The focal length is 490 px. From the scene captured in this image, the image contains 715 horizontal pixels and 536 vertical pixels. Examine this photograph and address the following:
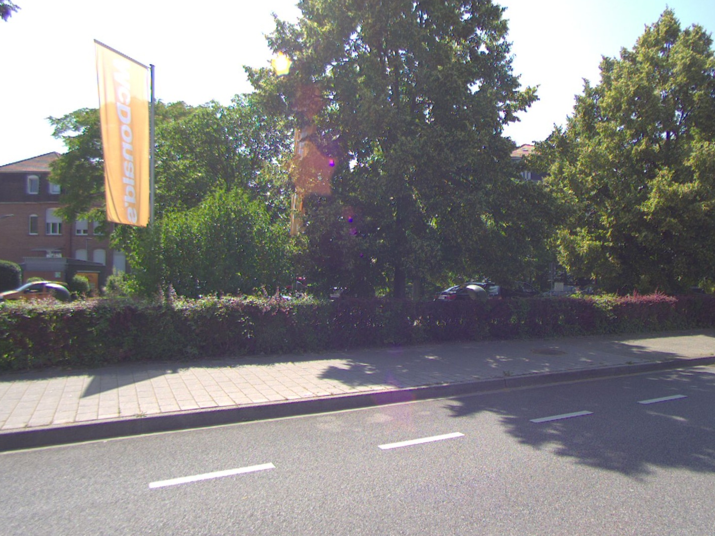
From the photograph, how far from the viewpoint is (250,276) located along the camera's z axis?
400 inches

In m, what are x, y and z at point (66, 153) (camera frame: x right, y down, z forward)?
(-20.08, -7.62, 34.33)

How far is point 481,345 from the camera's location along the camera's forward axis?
10080mm

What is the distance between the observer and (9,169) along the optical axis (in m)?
54.0

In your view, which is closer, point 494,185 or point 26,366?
point 26,366

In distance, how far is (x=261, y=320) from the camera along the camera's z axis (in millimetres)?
8708

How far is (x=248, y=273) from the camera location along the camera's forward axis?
1186cm

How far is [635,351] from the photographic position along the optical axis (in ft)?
32.8

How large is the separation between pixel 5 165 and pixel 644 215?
62.3 meters

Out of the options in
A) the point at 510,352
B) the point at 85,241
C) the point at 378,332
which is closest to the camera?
the point at 510,352

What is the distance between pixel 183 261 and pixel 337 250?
145 inches

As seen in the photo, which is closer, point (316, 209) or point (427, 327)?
point (427, 327)

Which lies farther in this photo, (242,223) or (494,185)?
(494,185)

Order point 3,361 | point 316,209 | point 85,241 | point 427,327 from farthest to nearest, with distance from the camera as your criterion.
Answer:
point 85,241
point 316,209
point 427,327
point 3,361

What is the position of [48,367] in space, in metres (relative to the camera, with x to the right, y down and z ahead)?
(-4.51, 1.40, 7.24)

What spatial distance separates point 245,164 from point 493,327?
11.5 metres

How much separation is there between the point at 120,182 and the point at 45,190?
5241 centimetres

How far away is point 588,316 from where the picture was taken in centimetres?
1276

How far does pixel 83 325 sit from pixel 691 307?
16.7 metres

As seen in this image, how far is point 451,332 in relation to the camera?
35.7ft

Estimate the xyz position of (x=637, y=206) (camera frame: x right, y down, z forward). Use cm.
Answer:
(934, -197, 1605)

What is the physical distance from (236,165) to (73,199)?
2570 centimetres

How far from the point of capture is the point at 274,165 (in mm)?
13311
